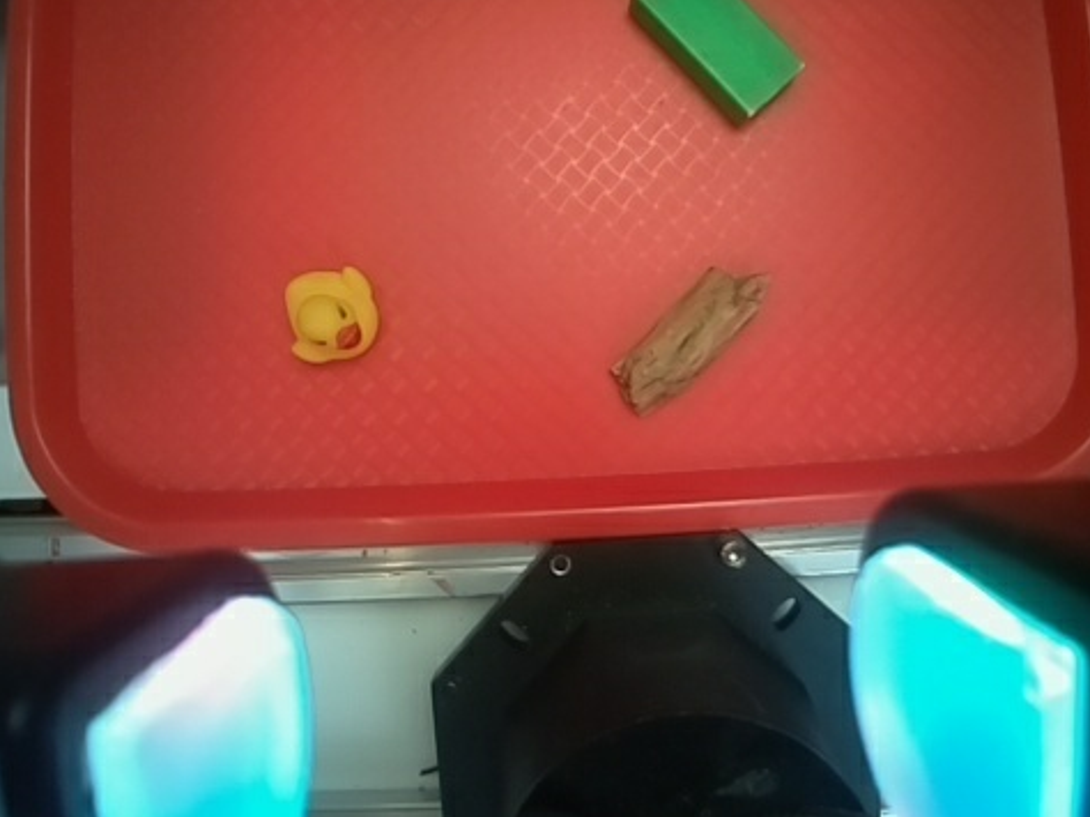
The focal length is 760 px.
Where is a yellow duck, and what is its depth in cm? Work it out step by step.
Location: (332, 314)
Edge pixels: (326, 271), (340, 360)
Apparent span = sqrt((340 - 326)^2 + (360 - 271)^2) = 90 px
Real span ≈ 3.2 cm
Distance from the camera = focal length * real span / apparent span = 760 * 3.2 / 90 = 27.0 cm
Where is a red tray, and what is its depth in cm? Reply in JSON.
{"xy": [461, 104], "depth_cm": 27.4}
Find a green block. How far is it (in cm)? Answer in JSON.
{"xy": [718, 33], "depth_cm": 26.8}
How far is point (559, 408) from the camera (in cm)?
26.9
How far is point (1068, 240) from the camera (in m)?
0.278
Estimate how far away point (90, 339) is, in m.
0.267
